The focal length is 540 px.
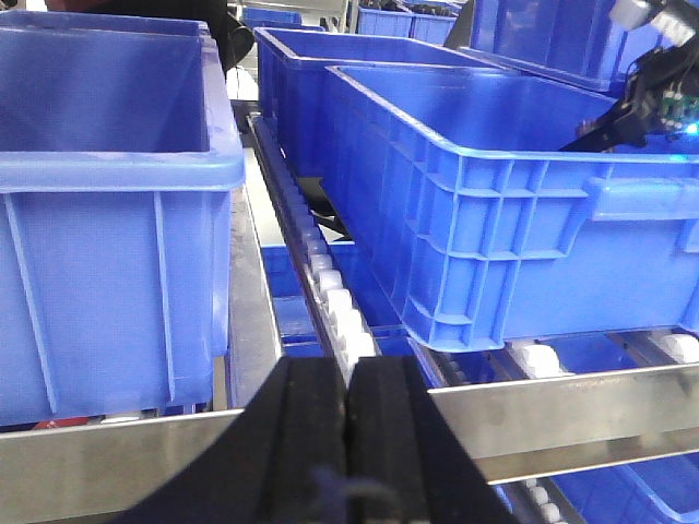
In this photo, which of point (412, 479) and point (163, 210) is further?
point (163, 210)

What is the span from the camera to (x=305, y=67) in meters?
0.70

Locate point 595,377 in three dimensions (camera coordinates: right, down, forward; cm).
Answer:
(18.2, 9.9, 37.5)

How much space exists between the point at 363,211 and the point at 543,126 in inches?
12.49

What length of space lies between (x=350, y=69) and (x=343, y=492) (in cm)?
65.6

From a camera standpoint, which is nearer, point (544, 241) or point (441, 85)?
point (544, 241)

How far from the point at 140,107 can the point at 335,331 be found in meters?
0.41

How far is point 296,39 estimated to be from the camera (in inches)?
40.09

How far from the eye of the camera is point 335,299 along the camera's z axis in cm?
47.3

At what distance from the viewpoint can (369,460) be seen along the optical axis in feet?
0.26

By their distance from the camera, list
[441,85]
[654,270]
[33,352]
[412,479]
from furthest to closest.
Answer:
[441,85]
[654,270]
[33,352]
[412,479]

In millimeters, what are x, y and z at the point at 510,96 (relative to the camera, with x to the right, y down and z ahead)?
(250, -196, 762)

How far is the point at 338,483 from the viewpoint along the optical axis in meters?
0.08

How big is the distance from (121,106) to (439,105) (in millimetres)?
416

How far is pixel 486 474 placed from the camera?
39.1 centimetres

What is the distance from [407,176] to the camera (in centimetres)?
43.0

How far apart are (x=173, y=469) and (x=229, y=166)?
0.18 metres

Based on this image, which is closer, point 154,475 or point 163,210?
point 163,210

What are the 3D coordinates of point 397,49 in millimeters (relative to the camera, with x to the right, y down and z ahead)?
(125, -366, 1063)

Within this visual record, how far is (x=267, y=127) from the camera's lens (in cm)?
99.8

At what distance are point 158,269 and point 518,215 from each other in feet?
0.78

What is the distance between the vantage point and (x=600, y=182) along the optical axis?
36.2 centimetres

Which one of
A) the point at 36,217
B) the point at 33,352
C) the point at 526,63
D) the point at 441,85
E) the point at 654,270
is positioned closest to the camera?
the point at 36,217
